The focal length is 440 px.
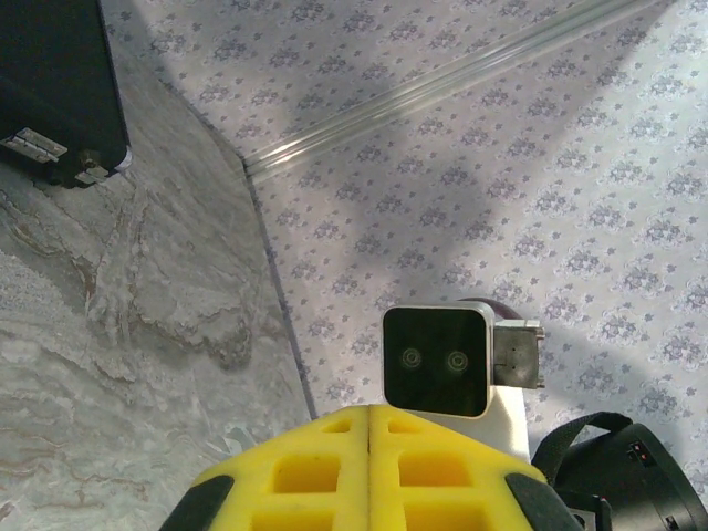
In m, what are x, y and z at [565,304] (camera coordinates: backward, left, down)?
(-0.698, -0.333, 0.062)

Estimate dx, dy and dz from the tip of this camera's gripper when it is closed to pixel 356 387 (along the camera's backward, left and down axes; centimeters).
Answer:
(-65.3, 0.6, 17.4)

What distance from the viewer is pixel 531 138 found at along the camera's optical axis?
2.570ft

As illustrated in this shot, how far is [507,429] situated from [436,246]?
2.042 ft

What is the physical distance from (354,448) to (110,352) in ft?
1.070

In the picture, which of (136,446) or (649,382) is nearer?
(136,446)

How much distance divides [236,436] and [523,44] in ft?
2.674

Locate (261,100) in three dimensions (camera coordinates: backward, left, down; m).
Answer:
(-0.757, 0.171, -0.291)

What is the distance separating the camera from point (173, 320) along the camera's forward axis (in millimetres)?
424

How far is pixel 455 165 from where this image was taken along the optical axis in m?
0.808

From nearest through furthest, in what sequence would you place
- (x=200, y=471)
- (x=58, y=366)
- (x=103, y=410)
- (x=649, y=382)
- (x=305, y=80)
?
(x=58, y=366) < (x=103, y=410) < (x=200, y=471) < (x=649, y=382) < (x=305, y=80)

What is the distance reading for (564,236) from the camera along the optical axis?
726 millimetres

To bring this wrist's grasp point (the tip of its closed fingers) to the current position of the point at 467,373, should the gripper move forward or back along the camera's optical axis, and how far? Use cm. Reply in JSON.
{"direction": "forward", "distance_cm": 7.1}

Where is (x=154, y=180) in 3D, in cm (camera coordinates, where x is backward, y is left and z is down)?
(-49.2, 23.4, -9.7)

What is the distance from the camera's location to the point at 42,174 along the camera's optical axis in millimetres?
316

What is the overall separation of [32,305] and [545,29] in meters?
0.887

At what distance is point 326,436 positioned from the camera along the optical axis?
0.076m

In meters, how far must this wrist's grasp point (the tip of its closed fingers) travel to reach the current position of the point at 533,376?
0.092

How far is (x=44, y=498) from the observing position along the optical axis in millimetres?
244

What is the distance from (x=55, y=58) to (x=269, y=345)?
41.6 cm

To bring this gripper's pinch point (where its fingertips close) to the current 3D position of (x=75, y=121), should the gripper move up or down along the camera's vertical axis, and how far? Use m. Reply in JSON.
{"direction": "up", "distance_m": 0.134}

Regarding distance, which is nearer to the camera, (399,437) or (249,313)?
(399,437)

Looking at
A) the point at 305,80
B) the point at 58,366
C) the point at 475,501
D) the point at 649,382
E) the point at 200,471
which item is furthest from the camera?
the point at 305,80

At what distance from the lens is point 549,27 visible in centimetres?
79.1

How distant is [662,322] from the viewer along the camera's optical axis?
0.656 m

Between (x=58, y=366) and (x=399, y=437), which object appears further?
(x=58, y=366)

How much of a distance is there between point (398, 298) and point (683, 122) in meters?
0.563
